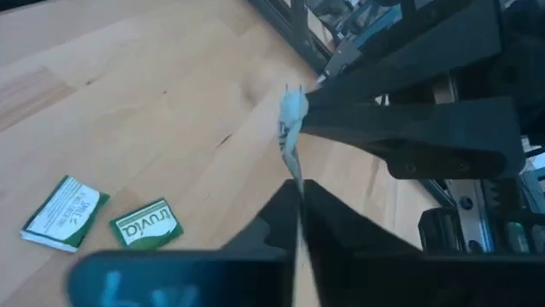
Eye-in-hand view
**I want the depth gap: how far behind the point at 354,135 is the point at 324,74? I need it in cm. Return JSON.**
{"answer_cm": 44.6}

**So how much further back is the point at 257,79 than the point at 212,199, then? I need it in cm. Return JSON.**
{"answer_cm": 13.8}

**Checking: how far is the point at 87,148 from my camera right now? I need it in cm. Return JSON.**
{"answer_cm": 24.8}

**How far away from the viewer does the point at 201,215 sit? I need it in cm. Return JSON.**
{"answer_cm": 28.8}

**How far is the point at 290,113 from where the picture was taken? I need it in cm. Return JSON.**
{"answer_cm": 9.7}

